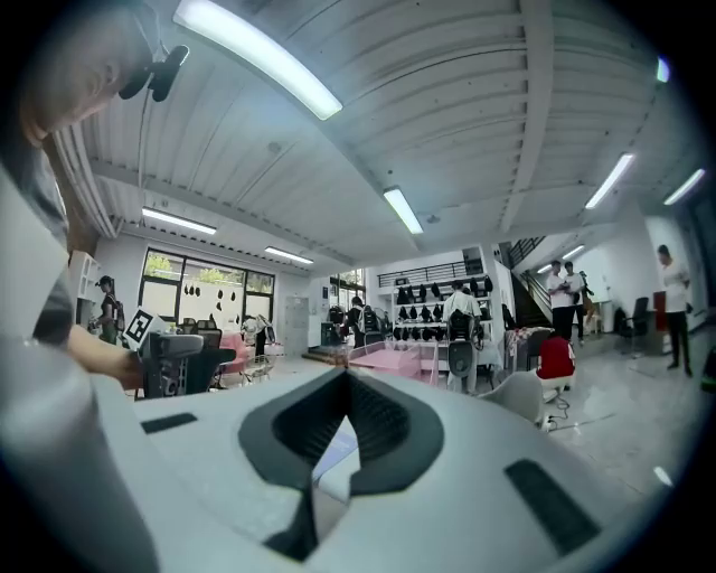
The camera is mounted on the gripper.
[request] From the camera's point of view, is the point at (289, 323) more than 30ft away? Write 1 for yes and 0 for no.
[reply] 0
[request] From where this photo was taken, how far away is the point at (406, 317)?
[reply] 11ft
[request] Has the point at (384, 355) got more than 1ft of space between it and the camera? Write 1 for yes and 0 for no.
[reply] 1
[request] What is the distance between the camera and the point at (269, 196)?
[reply] 7ft
[request] Judging from the image, how far is the point at (344, 256) from the point at (406, 317)?
[reply] 7ft
[request] What's the z-distance of the point at (476, 151) from the camera?
[reply] 4ft
